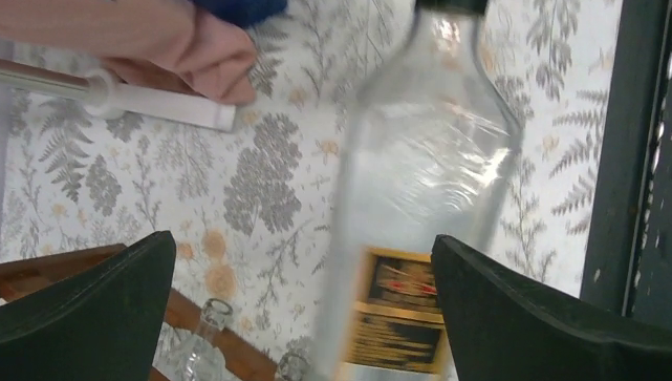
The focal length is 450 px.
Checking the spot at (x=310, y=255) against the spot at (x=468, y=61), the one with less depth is the spot at (x=468, y=61).
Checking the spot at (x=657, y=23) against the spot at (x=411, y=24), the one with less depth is the spot at (x=411, y=24).
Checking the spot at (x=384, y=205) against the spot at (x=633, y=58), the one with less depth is the spot at (x=384, y=205).
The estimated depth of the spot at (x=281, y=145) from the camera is 457 mm.
